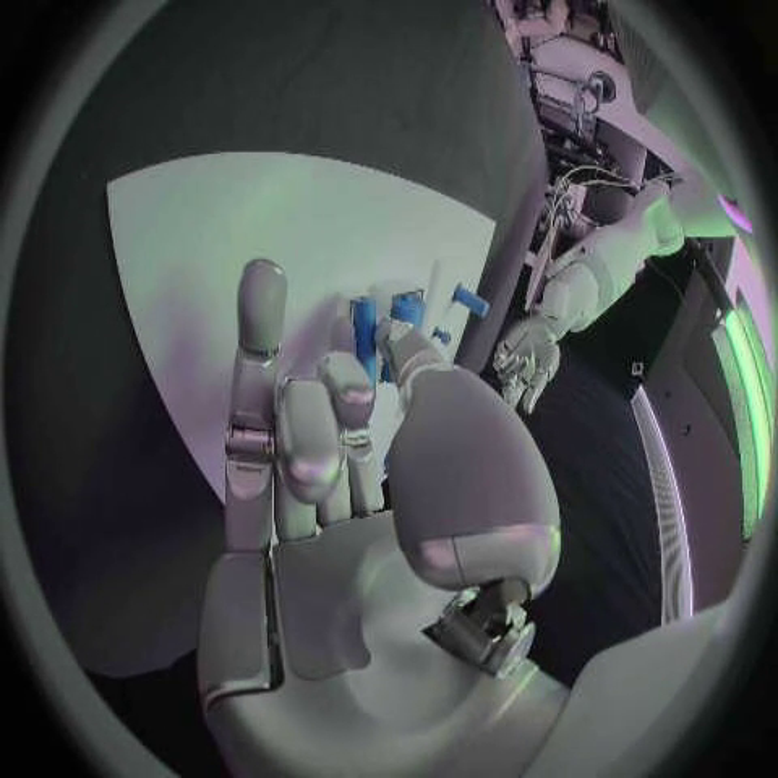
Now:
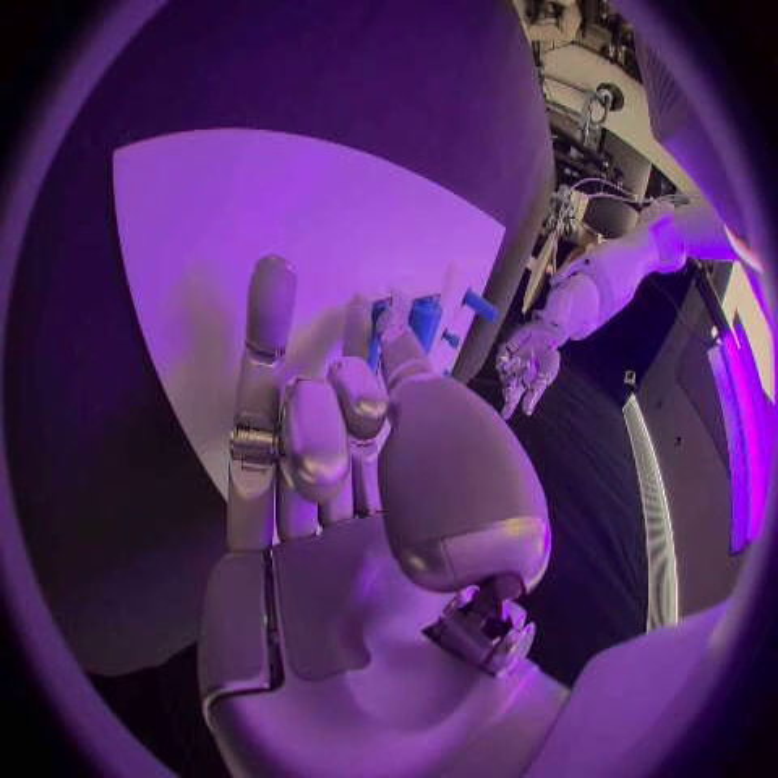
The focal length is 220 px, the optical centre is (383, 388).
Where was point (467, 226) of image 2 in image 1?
[456, 223]
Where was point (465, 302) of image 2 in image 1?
[456, 299]
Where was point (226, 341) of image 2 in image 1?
[218, 342]
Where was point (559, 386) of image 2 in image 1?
[563, 382]
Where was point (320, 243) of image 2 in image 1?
[304, 247]
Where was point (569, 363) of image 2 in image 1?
[571, 357]
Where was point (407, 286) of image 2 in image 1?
[396, 285]
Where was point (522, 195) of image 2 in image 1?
[513, 190]
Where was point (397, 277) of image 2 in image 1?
[386, 277]
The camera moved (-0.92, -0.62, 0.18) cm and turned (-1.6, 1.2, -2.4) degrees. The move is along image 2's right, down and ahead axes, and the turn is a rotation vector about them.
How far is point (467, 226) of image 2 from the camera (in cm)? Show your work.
In image 1: (456, 223)
Lens distortion: too large to triangulate
Depth ≈ 19.2 cm
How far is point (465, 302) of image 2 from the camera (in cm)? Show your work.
In image 1: (456, 299)
Lens distortion: too large to triangulate
Depth ≈ 24.8 cm
